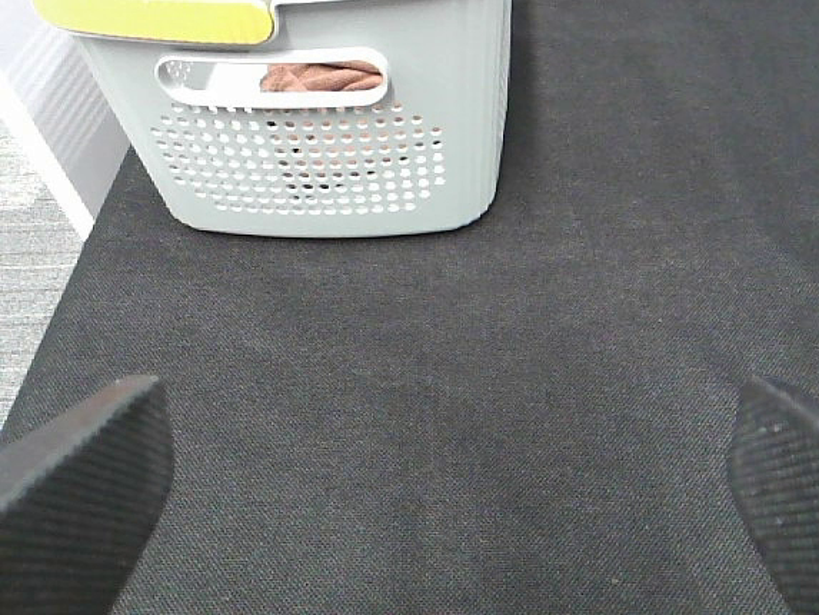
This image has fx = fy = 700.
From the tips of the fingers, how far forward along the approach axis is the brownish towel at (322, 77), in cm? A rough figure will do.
35cm more.

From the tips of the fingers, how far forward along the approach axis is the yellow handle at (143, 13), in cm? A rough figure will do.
24cm more.

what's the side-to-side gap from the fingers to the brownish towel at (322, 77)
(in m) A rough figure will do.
Should be 0.08m left.

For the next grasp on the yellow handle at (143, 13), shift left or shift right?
Left, I think.

